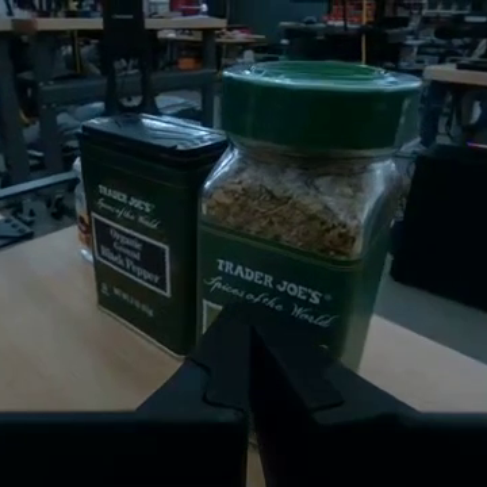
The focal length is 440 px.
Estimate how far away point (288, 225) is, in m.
0.100
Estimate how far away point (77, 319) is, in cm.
19.2
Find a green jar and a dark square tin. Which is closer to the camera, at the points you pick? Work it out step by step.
Green jar: at (305, 203), depth ≈ 9.7 cm
Dark square tin: at (144, 232), depth ≈ 15.7 cm
Comparison: 9.7 < 15.7
Answer: green jar
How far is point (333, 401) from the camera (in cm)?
6.0
